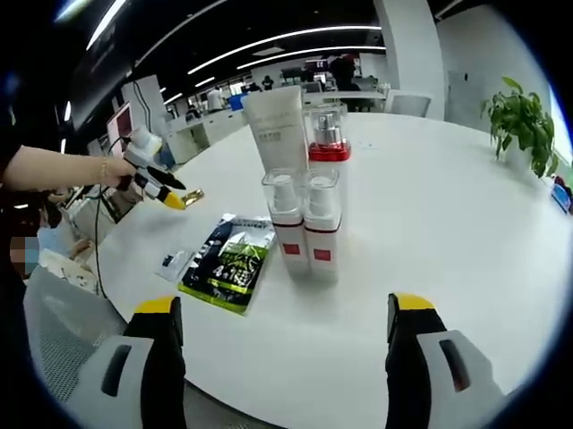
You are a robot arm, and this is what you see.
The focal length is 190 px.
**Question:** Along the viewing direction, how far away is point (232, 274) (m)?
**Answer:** 0.23 m

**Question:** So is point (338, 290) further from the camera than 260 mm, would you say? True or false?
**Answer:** False

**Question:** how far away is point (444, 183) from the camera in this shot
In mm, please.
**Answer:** 282 mm

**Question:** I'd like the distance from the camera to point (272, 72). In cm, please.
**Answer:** 431 cm

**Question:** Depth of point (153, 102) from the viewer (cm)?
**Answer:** 300 cm

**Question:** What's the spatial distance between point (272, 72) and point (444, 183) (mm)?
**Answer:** 5736 mm

